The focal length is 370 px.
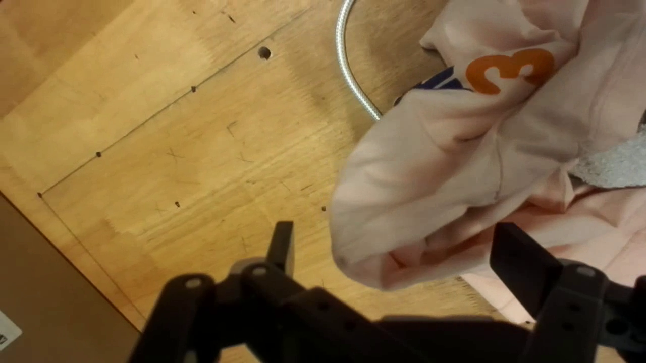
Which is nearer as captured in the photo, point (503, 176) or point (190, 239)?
point (503, 176)

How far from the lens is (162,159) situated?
0.339 m

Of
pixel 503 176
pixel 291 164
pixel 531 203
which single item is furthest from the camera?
pixel 291 164

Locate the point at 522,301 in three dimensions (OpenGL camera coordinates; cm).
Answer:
(7.2, -4.3, -13.6)

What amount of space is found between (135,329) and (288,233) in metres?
0.395

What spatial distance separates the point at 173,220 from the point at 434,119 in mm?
276

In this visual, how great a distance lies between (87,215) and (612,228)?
1.467 feet

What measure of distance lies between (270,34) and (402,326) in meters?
0.239

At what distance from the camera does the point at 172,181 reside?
1.138 feet

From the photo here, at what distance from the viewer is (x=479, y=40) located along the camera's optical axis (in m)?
0.208

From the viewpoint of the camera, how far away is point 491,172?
0.181 metres

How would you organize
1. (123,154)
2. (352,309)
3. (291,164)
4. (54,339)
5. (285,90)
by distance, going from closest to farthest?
(352,309) < (285,90) < (291,164) < (123,154) < (54,339)

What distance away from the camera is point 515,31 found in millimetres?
199

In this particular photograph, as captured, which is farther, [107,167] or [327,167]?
[107,167]

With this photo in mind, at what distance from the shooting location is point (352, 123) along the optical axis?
0.937ft

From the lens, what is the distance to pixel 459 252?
20.1 centimetres

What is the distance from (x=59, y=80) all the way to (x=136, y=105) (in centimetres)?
7.7

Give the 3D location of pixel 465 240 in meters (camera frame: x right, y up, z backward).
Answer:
(0.077, -0.031, -0.203)

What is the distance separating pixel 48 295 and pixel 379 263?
37.6cm

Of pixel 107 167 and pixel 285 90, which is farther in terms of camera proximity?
pixel 107 167

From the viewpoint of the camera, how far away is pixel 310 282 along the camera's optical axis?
35.6 centimetres

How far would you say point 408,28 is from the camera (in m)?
0.251

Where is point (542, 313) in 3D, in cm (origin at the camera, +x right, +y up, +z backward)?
(5.2, -3.1, -8.9)
